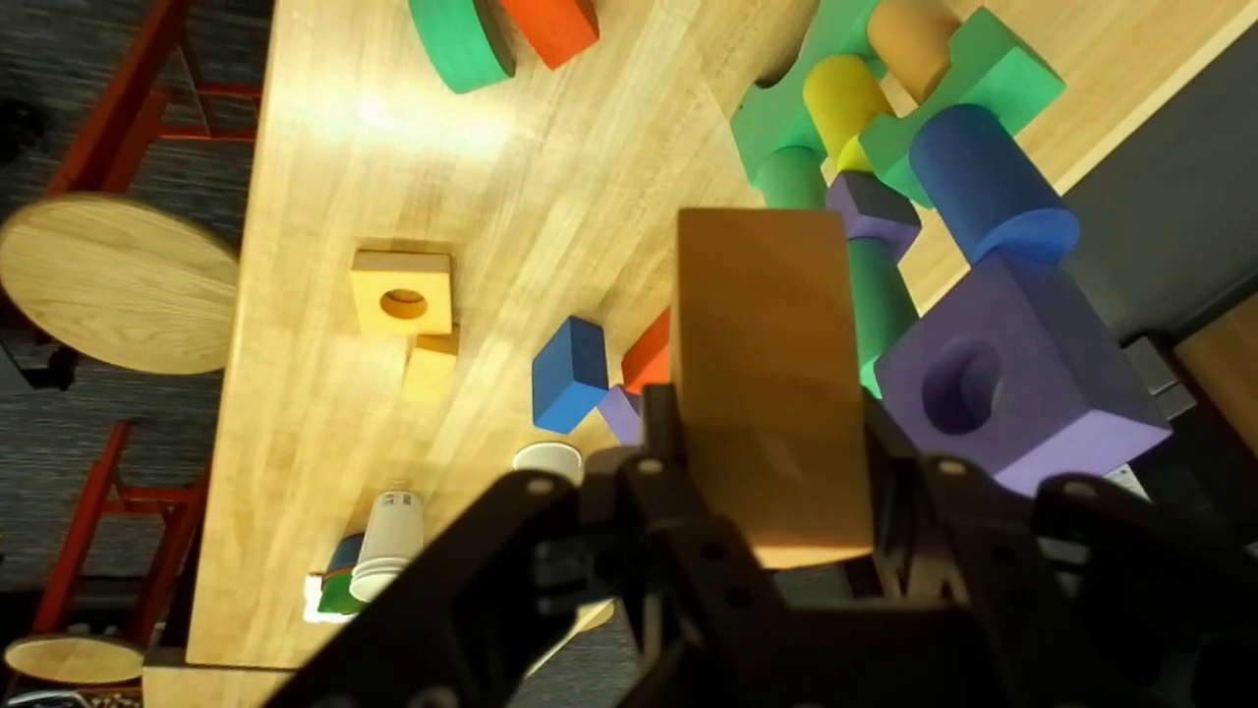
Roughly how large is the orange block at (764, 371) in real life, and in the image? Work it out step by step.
Real size ≈ 7.9 cm
Endpoints: (747, 209), (786, 568)
Apparent size = √((786 - 747)² + (568 - 209)²) = 361 px
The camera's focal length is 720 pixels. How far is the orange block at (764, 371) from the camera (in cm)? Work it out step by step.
Distance from the camera = focal length · real size / apparent size = 720 · 7.9 / 361 = 15.8 cm
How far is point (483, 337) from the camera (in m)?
0.667
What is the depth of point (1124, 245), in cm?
225.2
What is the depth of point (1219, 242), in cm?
229.8
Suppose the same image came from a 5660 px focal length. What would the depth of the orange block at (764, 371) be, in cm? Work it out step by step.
Distance from the camera = focal length · real size / apparent size = 5660 · 7.9 / 361 = 123.9 cm
